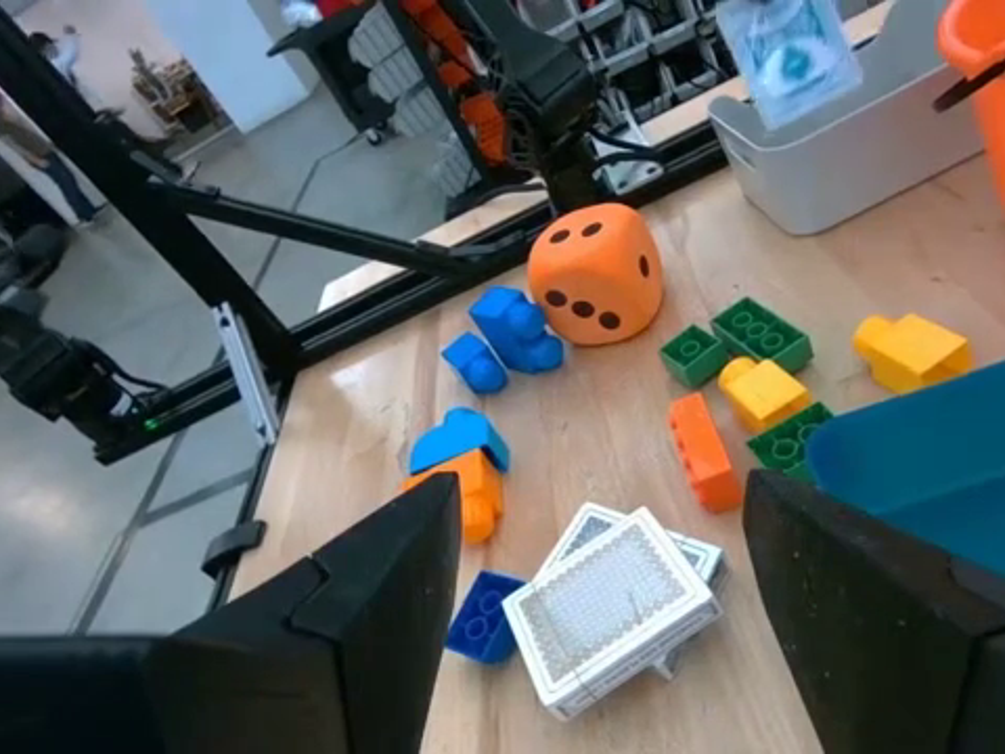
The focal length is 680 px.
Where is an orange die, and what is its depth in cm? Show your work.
Position in the image: (595, 264)
Edge pixels: (569, 213), (623, 338)
Size in the image = sqrt((623 - 569)**2 + (338 - 213)**2) = 136 px
True size ~ 10.5 cm
Distance = focal length * true size / size in the image = 680 * 10.5 / 136 = 52.5 cm
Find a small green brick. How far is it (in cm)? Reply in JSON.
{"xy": [691, 355], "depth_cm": 44.0}
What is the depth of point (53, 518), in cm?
273.9
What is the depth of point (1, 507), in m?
3.031
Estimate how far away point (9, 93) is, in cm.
53.7
